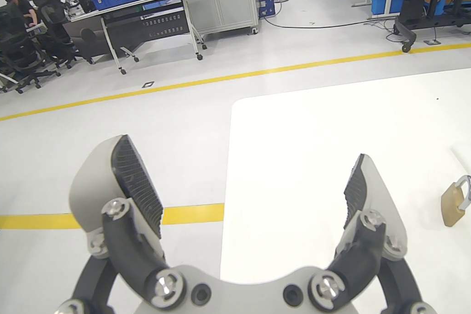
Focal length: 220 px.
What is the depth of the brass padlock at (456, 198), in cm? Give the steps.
Physical size ≈ 3.2 cm
Edges: (446, 190), (467, 207)
Size in pixels = √((467 − 446)² + (207 − 190)²) = 27 px
Depth = focal length × physical size / size in pixels = 220 × 3.2 / 27 = 26.1 cm
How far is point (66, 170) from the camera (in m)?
1.568
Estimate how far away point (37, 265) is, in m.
1.069
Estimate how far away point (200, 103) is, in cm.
186.9
